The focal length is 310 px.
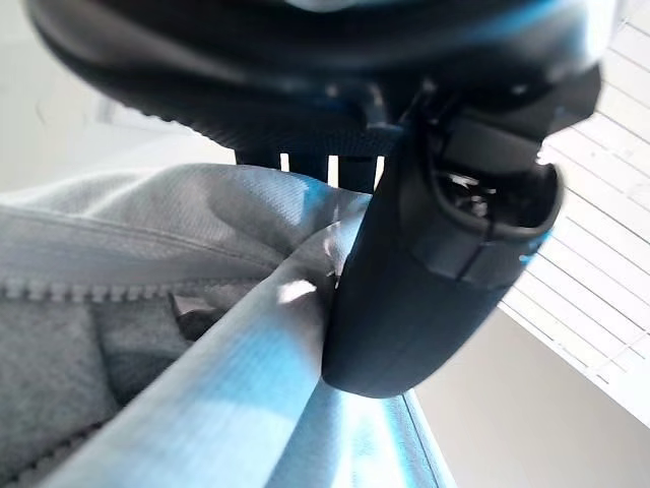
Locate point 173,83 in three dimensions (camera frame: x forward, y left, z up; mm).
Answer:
(52, 28, 29)

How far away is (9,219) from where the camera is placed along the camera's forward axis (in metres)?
0.075

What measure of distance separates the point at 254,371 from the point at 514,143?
64 millimetres

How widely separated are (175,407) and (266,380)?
0.67 inches

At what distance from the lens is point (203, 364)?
6.1 cm

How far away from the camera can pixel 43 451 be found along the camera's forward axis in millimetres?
65

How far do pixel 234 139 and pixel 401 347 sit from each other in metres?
0.063

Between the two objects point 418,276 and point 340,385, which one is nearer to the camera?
point 418,276

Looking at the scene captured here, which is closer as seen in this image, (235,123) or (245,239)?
(235,123)

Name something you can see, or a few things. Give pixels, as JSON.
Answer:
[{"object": "zipper", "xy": [61, 291]}, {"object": "cloth", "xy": [204, 386]}]

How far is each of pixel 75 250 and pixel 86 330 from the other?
22 millimetres

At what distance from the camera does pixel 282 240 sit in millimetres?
90

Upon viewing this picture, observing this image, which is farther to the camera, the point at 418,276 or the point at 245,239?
the point at 245,239

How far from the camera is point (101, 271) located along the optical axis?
0.273ft

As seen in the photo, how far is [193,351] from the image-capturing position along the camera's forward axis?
0.214ft

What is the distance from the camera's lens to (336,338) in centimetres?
7.7

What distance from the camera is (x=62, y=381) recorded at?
70 mm

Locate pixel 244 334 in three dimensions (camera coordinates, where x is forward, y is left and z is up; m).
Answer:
(0.067, 0.021, -0.017)
